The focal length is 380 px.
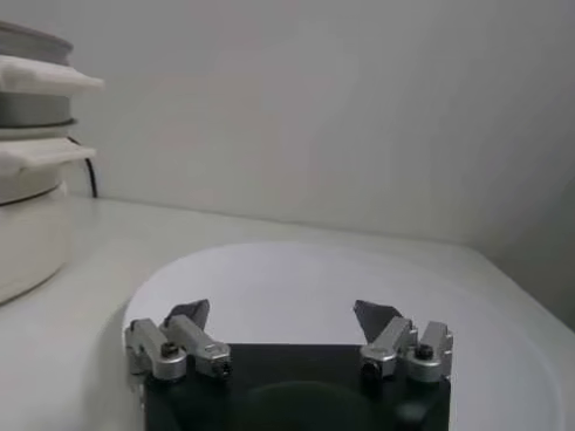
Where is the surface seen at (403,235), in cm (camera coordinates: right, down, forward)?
(18.8, 3.4, 63.5)

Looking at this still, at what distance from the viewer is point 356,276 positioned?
17.01 inches

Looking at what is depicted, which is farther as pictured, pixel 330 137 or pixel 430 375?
pixel 330 137

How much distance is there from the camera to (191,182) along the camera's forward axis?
0.63 m

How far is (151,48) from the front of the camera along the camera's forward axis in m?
0.58

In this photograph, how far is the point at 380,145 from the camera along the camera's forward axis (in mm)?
593

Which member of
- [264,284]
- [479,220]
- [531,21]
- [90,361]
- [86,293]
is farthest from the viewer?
[479,220]

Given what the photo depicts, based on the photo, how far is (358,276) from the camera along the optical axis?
432 mm

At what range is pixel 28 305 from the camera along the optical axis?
0.32m

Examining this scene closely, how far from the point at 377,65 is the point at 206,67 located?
0.25 m

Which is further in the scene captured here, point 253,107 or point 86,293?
point 253,107

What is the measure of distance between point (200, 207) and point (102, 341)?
14.48 inches

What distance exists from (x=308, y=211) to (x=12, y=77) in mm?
448

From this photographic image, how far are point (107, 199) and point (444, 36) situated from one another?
58.1 cm

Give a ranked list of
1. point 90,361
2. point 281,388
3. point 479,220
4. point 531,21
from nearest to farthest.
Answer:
1. point 281,388
2. point 90,361
3. point 531,21
4. point 479,220

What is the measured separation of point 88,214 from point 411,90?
0.51 meters

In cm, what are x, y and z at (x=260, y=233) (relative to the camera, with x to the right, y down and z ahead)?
(-4.1, 2.7, 57.0)

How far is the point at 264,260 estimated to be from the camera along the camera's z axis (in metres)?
0.42

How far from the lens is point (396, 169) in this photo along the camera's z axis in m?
0.60

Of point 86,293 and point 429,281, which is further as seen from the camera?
point 429,281

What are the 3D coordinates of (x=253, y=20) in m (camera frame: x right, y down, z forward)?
(-0.050, -0.283, 0.554)

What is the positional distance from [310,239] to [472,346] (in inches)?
11.14

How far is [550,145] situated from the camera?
58.0cm
